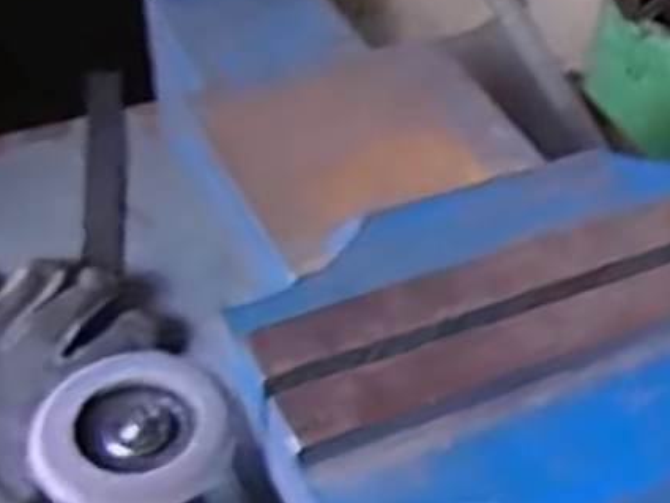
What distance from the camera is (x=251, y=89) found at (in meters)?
0.653

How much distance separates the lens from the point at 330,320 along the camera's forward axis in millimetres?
422

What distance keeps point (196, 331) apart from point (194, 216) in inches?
3.19

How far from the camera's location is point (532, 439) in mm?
405

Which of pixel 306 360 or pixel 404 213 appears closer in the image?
pixel 306 360

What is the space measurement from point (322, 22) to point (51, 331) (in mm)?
236

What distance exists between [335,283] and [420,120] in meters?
0.198

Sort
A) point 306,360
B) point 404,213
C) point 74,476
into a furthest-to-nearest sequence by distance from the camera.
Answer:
point 74,476, point 404,213, point 306,360

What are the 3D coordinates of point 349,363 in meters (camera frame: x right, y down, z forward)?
(0.005, 0.038, 0.410)

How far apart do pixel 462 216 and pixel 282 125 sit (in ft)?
0.549

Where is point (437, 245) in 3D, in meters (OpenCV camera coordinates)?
(0.041, -0.002, 0.474)

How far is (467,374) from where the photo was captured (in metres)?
0.406

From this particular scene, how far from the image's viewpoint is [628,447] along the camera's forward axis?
40.0 cm

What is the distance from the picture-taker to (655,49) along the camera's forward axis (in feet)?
4.625

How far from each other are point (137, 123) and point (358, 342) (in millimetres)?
528

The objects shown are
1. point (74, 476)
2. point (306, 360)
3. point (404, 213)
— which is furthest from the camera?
point (74, 476)

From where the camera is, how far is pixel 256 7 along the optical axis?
2.398 ft

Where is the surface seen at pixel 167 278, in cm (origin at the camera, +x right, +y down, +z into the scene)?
(-10.5, 1.8, 80.4)

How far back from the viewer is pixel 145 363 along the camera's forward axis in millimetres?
618

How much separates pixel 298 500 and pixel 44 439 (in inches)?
9.08

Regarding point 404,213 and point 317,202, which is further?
point 317,202

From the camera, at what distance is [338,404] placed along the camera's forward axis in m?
0.394
